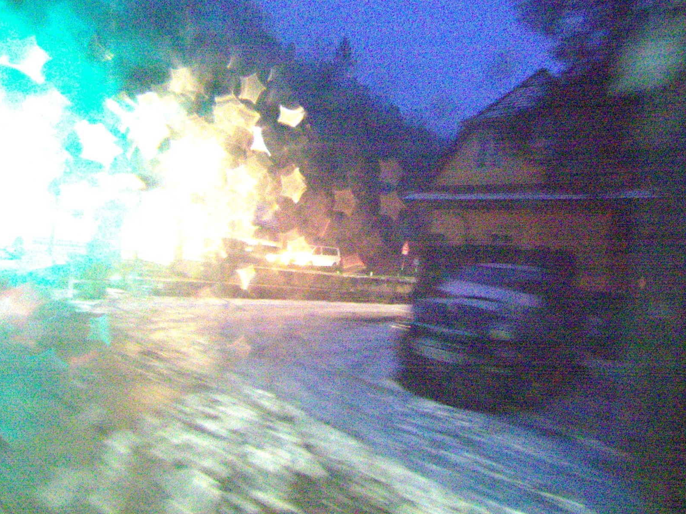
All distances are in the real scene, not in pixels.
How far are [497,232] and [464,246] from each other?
41.9 inches

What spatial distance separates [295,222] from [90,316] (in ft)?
174

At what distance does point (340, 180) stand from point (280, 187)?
56.0 feet

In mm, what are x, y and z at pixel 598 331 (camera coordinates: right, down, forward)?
(5151, 1440, 8208)

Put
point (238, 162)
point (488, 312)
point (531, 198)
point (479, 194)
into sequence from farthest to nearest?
point (238, 162) > point (479, 194) > point (531, 198) > point (488, 312)

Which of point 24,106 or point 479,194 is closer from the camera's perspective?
point 24,106

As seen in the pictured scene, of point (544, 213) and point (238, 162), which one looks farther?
point (238, 162)

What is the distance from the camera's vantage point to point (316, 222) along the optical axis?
6150 cm

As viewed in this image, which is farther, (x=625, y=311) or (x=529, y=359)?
(x=625, y=311)

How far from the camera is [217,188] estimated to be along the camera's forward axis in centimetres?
4418

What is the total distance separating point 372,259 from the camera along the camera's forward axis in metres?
57.4

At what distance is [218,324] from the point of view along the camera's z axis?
336 inches

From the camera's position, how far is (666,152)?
2.11 meters

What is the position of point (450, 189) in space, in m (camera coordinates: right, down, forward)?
(3.46, -2.09, 13.41)

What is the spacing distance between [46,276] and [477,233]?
1378 centimetres

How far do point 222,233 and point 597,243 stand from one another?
35.3 m

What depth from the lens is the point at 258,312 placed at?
1119 cm

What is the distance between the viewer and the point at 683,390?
2.93m

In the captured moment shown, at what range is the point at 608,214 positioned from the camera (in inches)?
418

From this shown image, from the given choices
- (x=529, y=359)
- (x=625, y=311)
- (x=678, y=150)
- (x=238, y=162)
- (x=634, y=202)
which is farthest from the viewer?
(x=238, y=162)

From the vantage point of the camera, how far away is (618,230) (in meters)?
11.5

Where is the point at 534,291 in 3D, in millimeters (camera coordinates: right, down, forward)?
(2431, 426, 5222)

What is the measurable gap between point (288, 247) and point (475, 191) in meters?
35.5
